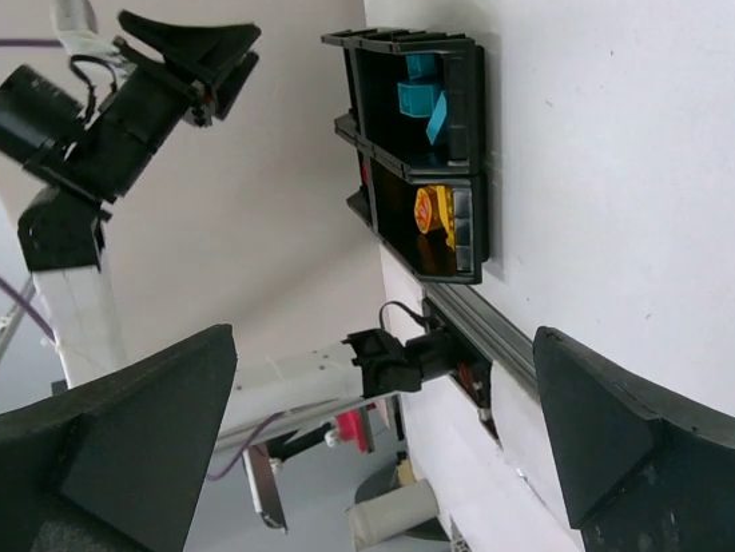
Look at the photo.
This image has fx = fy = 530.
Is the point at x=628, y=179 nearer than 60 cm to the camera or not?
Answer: yes
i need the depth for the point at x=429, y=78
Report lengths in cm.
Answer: The scene depth at the point at x=429, y=78 is 56 cm.
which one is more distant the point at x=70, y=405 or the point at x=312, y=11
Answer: Looking at the point at x=70, y=405 and the point at x=312, y=11, the one further back is the point at x=312, y=11.
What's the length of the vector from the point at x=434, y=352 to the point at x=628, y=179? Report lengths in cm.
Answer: Between the point at x=434, y=352 and the point at x=628, y=179, the distance is 41 cm.
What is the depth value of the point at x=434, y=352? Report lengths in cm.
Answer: Measured from the camera, the point at x=434, y=352 is 70 cm away.
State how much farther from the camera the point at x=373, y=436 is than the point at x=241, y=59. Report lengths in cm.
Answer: In this image, the point at x=373, y=436 is behind the point at x=241, y=59 by roughly 121 cm.
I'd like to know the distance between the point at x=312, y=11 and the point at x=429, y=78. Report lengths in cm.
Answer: The vector from the point at x=312, y=11 to the point at x=429, y=78 has a length of 32 cm.
